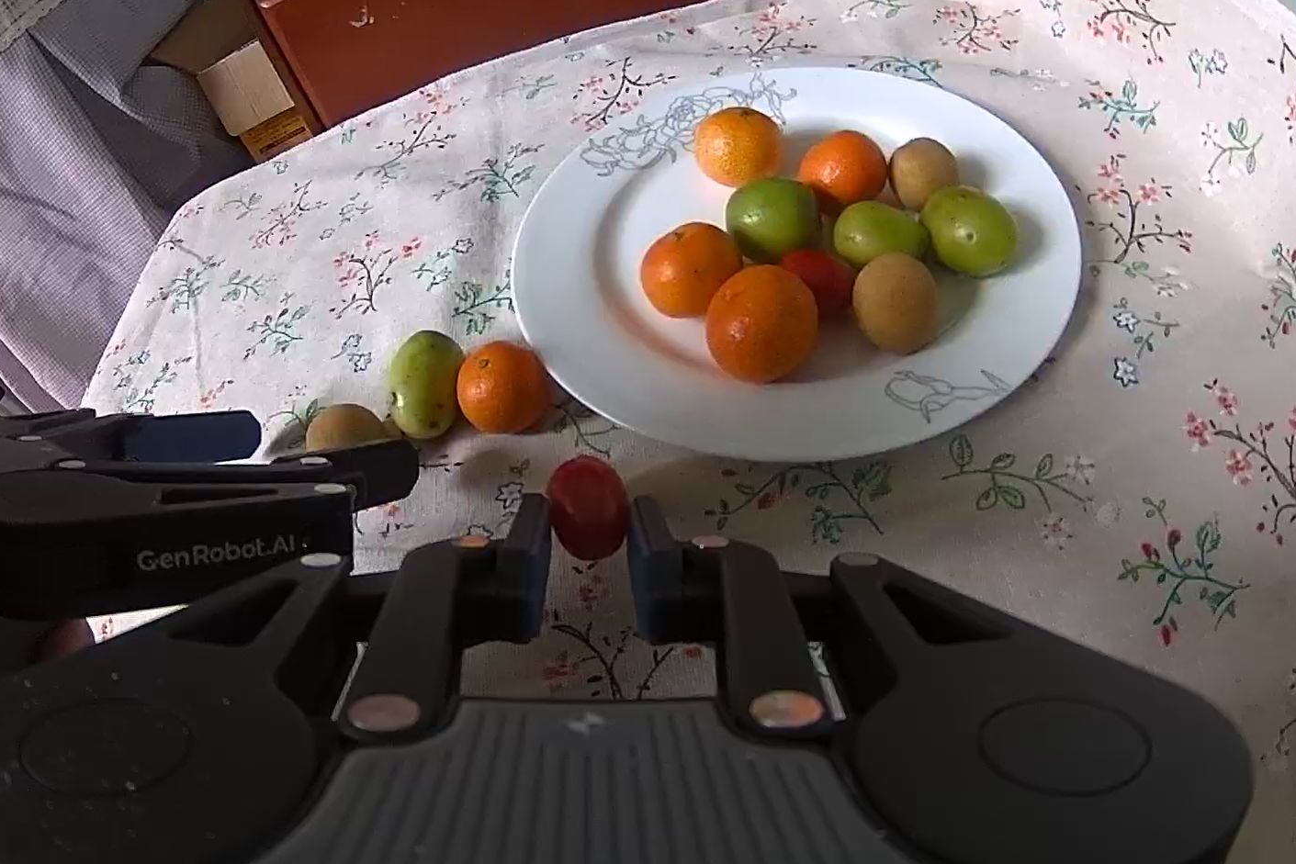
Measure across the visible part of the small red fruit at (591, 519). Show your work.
Actual span ≈ 2.2 cm
Opposite edges: (582, 457), (597, 560)
Span in the image = √((597 - 582)² + (560 - 457)²) = 104 px
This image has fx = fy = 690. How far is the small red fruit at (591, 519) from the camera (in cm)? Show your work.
Depth = focal length · actual span / span in the image = 690 · 2.2 / 104 = 14.6 cm
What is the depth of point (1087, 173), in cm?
21.1
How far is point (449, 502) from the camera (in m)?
0.205
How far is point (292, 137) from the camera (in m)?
0.549
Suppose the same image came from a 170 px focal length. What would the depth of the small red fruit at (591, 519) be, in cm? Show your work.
Depth = focal length · actual span / span in the image = 170 · 2.2 / 104 = 3.6 cm
